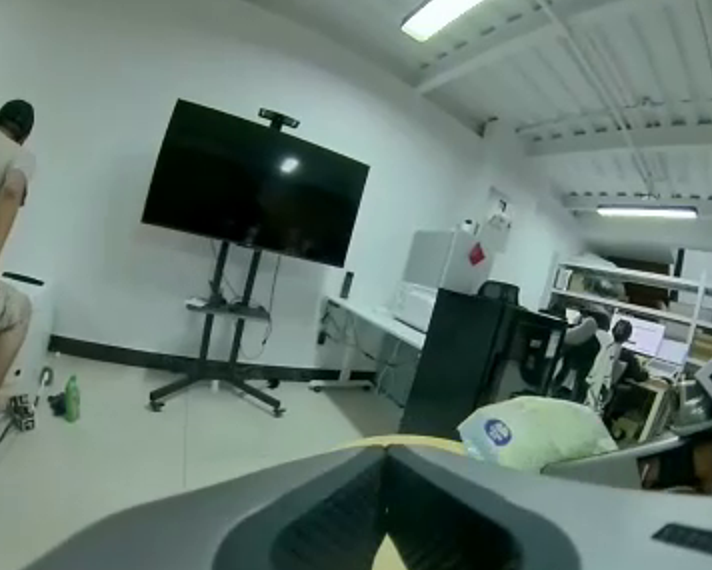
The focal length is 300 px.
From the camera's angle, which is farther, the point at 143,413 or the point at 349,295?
the point at 349,295

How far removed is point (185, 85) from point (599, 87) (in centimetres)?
507.7

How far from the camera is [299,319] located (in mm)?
3978

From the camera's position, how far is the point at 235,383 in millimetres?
3247

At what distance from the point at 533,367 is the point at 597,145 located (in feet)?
15.84

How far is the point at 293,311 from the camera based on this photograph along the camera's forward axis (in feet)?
12.88

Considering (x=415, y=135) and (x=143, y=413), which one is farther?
(x=415, y=135)

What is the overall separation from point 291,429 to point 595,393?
369.3 cm

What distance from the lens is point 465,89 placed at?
14.202 feet

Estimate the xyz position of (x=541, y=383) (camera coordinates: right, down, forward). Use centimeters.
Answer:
(114.7, 61.8, 162.4)

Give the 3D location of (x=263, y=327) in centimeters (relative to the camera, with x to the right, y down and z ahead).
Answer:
(-117.8, 52.3, 377.6)

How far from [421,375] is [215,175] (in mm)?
2518

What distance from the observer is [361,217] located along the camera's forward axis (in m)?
4.21

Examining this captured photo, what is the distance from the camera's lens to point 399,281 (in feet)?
15.23

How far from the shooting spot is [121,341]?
3078mm

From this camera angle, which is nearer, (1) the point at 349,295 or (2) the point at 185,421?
(2) the point at 185,421

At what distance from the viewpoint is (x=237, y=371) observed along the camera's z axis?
3599mm

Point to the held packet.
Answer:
(549,431)
